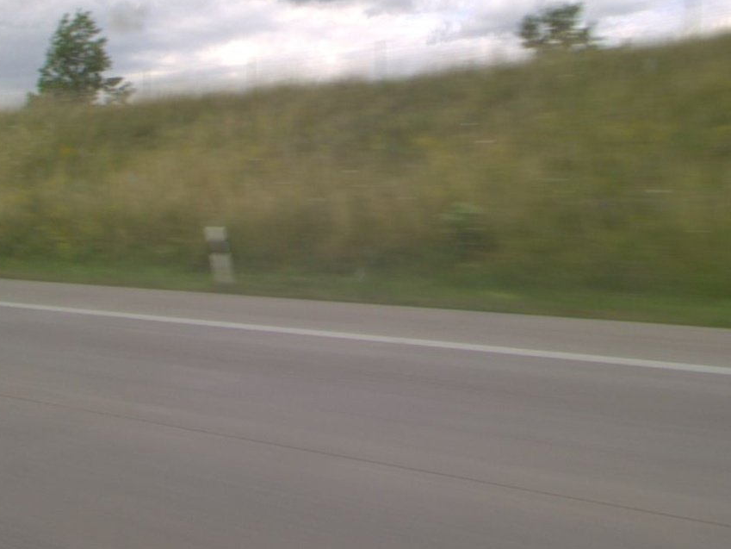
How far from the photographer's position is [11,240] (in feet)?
74.3

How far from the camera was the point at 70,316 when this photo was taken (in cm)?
1125

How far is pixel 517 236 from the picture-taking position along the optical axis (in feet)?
53.4

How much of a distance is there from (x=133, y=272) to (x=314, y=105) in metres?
11.6

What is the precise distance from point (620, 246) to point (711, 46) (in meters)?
10.0

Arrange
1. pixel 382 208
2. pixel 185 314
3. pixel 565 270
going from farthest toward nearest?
1. pixel 382 208
2. pixel 565 270
3. pixel 185 314

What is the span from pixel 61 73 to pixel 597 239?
35587 mm

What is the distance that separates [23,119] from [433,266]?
24146 mm

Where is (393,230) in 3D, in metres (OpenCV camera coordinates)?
(0.57, -0.88, 17.59)

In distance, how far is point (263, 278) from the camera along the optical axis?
670 inches

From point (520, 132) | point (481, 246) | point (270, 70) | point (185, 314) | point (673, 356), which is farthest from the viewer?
point (270, 70)

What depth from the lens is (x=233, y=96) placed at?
2921 cm

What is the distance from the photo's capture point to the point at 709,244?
14.4 m

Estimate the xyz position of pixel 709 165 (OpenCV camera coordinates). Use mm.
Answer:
(6768, -2073, 16844)

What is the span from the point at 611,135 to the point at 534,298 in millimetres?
7572

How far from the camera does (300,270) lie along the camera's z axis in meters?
17.4

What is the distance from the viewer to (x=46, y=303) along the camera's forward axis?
12.6 m

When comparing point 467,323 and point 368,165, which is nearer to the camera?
point 467,323

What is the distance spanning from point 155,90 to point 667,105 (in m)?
19.4

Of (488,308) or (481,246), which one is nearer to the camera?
(488,308)

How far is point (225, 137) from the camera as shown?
25858 millimetres

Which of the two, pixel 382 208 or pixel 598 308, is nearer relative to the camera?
pixel 598 308

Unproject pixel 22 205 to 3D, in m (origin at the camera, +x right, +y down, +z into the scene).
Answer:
(-10.04, -1.93, 24.28)
